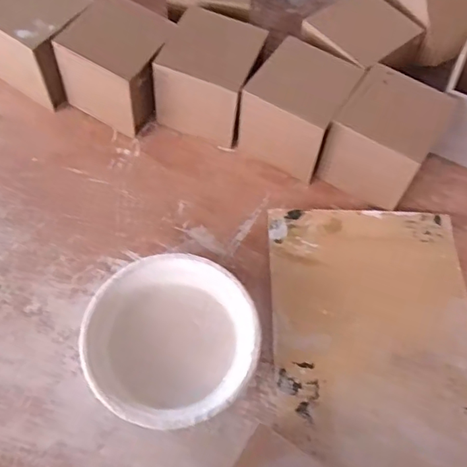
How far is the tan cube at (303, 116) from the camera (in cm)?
62.1
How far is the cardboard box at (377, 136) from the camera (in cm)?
60.7
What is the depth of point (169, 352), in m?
0.48
